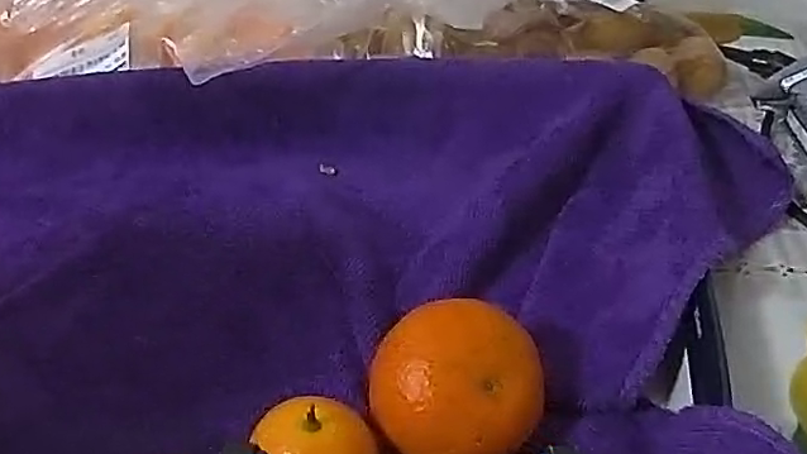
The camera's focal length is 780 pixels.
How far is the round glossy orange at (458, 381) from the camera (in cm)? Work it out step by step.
True size ≈ 4.0 cm
Edge pixels: (368, 381), (543, 381)
Size in pixels = 543 - 368 = 175 px
Depth = focal length × true size / size in pixels = 780 × 4.0 / 175 = 17.8 cm
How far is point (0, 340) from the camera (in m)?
0.235
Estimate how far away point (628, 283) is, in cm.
20.4
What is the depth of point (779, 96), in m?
0.262
